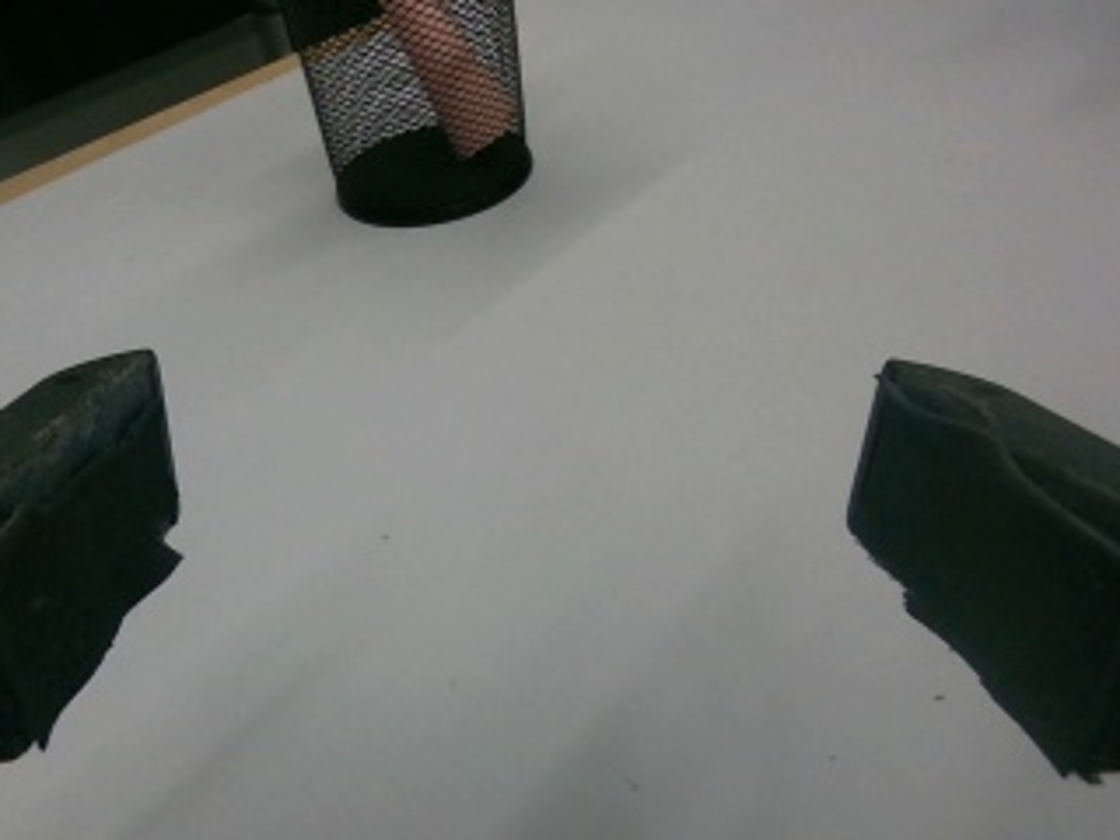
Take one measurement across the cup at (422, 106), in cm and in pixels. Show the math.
True size ≈ 7.7 cm
Edges: (318, 117), (520, 96)
Size in pixels = √((520 - 318)² + (117 - 96)²) = 203 px
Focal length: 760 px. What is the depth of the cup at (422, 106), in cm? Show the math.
Distance = focal length · true size / size in pixels = 760 · 7.7 / 203 = 28.8 cm
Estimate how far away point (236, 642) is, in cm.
16.6
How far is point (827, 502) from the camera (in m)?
0.168
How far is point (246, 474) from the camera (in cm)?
20.6
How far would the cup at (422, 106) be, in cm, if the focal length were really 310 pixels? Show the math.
Distance = focal length · true size / size in pixels = 310 · 7.7 / 203 = 11.8 cm
